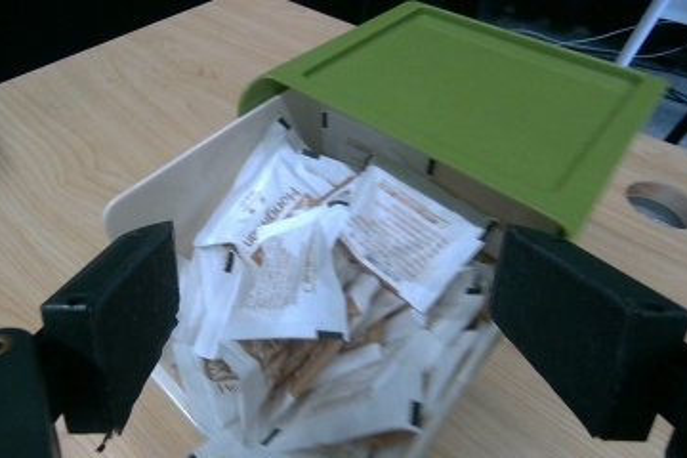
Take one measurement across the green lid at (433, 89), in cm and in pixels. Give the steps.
Physical size ≈ 13.8 cm
Endpoints: (316, 46), (619, 158)
Size in the image = √((619 - 316)² + (158 - 46)²) = 323 px
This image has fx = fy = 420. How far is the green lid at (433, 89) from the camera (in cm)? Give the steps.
Distance from the camera = focal length × physical size / size in the image = 420 × 13.8 / 323 = 17.9 cm
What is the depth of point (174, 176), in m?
0.175
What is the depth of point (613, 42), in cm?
178.3
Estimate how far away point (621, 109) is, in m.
0.175
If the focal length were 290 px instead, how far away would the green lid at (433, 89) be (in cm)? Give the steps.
Distance from the camera = focal length × physical size / size in the image = 290 × 13.8 / 323 = 12.4 cm
